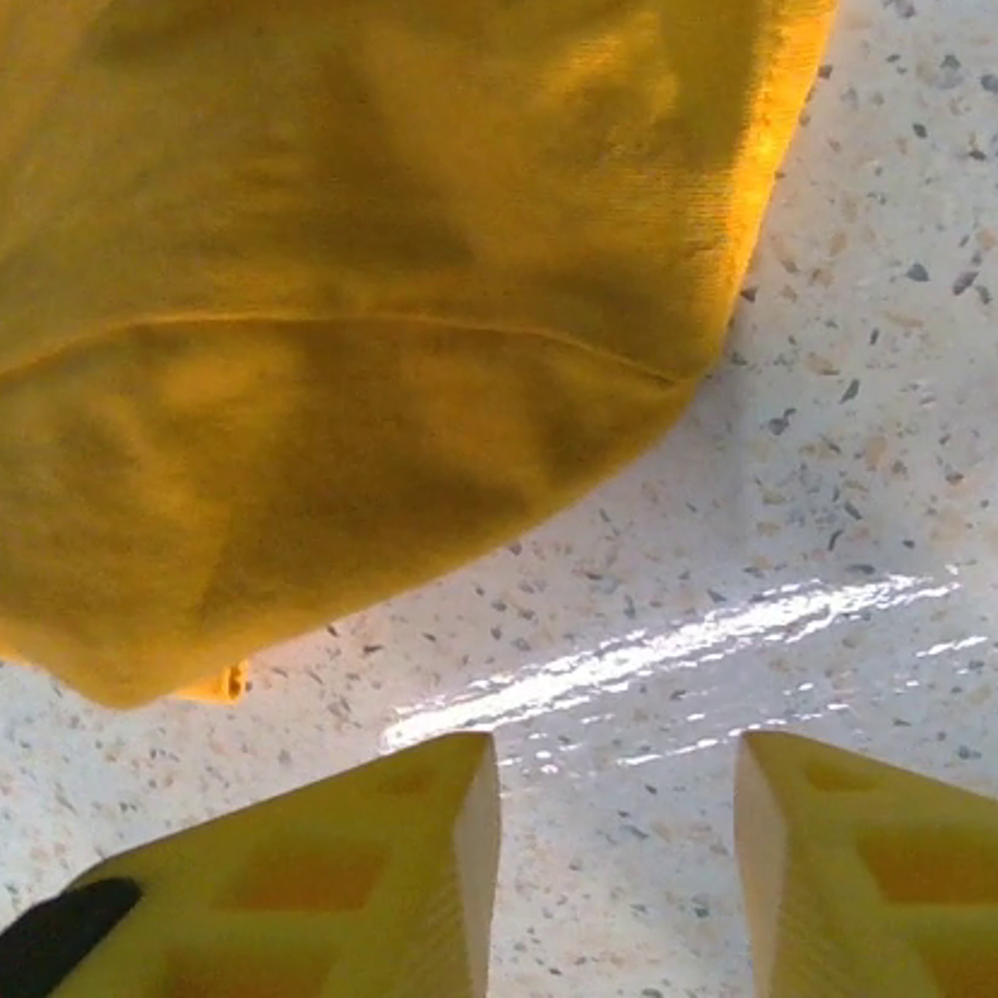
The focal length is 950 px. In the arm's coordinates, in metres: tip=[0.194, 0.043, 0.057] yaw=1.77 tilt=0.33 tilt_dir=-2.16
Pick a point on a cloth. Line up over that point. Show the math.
Cloth: pixel (296, 193)
Going straight down, the gripper lands at: (691, 592)
Offset right in the image ≈ -0.047 m
Offset up in the image ≈ 0.057 m
Image right, in the arm's axes = (cos(yaw), sin(yaw)) = (cos(1.77), sin(1.77)) = (-0.198, 0.980)
Image up, in the arm's axes = (-sin(yaw), cos(yaw)) = (-0.980, -0.198)
Move = offset right * image right + offset up * image up = -0.047 * (-0.198, 0.980) + 0.057 * (-0.980, -0.198) = (-0.047, -0.057) m
Goal = tip + move = (0.194, 0.043) + (-0.047, -0.057) = (0.147, -0.014) m
Length of the move = sqrt((-0.047)^2 + (-0.057)^2) = 0.074 m
Lined up before the move (within 0.02 m)? 0.074 >= 0.02, so no
